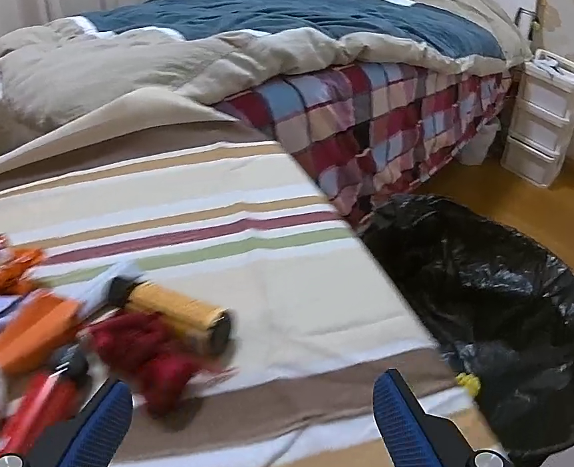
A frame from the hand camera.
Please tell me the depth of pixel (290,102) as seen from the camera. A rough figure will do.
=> 57 centimeters.
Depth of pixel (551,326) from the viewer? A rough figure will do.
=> 34 centimeters.
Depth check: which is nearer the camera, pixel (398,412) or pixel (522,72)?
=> Pixel (398,412).
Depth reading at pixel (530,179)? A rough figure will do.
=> 161 centimeters.
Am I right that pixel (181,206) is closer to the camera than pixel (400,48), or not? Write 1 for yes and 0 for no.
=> 1
